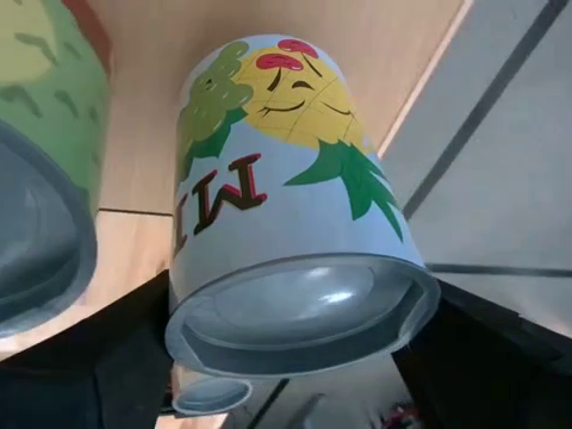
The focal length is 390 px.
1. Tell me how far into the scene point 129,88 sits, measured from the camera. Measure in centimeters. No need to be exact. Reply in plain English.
Estimated at 14 centimetres.
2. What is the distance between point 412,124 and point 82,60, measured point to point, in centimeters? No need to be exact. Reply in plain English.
I get 143 centimetres.
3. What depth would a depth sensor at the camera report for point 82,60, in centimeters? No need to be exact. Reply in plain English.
The depth is 9 centimetres.
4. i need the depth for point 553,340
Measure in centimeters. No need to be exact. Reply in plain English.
I'd say 7 centimetres.
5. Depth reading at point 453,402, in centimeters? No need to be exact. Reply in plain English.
8 centimetres.
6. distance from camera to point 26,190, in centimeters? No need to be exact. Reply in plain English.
Point 26,190 sits about 7 centimetres away.
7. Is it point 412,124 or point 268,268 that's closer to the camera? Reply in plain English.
Looks like point 268,268.
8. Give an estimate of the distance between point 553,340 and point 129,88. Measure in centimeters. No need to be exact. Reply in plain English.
Approximately 14 centimetres.
